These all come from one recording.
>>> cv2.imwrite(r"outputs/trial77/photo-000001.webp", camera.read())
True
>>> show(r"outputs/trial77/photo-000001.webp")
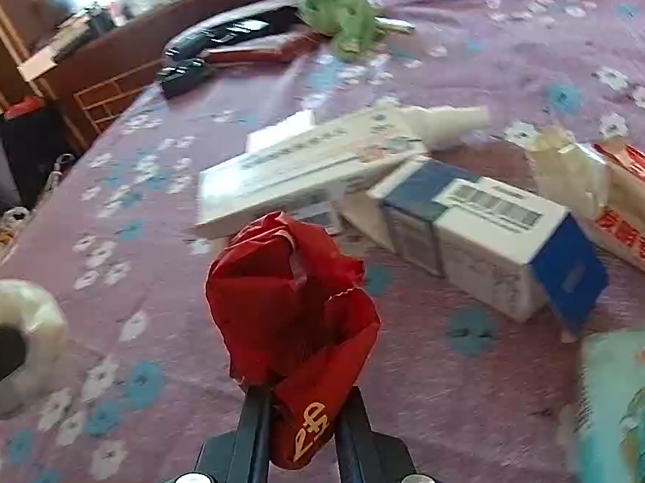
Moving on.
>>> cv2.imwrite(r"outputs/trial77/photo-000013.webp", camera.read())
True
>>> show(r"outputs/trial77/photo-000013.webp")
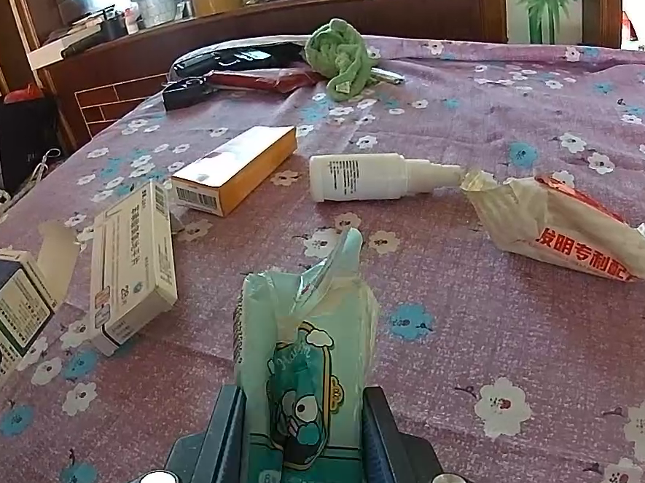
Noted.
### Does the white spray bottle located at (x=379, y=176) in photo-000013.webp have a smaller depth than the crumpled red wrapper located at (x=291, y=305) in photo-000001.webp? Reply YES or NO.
NO.

